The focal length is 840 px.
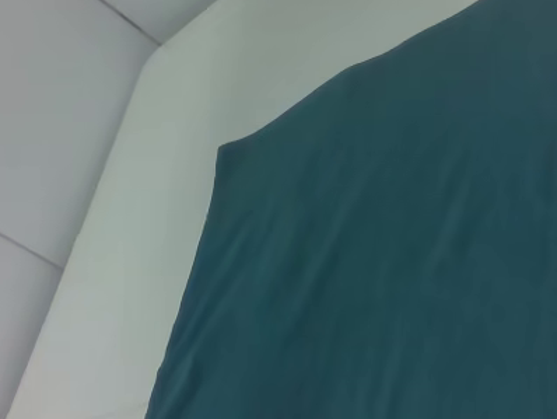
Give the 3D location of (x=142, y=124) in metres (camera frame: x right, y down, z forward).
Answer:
(-0.177, -0.111, 1.093)

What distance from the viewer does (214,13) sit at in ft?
3.62

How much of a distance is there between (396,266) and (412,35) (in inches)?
8.94

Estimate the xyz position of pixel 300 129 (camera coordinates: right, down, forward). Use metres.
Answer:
(0.019, -0.070, 0.744)

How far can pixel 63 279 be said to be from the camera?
1010 mm

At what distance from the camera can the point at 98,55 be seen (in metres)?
1.17

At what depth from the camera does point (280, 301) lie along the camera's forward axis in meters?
0.62

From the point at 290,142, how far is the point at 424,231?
0.23m

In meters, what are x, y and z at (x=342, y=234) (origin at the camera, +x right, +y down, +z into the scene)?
(0.046, 0.018, 0.609)

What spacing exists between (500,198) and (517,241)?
3.8cm

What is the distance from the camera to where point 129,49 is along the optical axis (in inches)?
47.41

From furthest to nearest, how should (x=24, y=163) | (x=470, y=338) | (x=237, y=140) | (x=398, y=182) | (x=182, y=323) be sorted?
(x=24, y=163)
(x=237, y=140)
(x=182, y=323)
(x=398, y=182)
(x=470, y=338)

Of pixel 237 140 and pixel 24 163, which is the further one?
pixel 24 163

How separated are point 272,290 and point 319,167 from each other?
111 mm

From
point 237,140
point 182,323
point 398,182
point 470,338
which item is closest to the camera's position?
point 470,338

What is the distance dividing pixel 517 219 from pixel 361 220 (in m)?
0.14

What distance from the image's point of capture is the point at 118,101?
1168 mm

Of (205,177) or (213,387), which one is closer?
(213,387)

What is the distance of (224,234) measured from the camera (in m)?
0.75

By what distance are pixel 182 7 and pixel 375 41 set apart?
504mm

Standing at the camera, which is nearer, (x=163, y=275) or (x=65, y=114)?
(x=163, y=275)

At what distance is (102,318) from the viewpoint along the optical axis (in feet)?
2.82

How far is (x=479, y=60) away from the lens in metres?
0.59
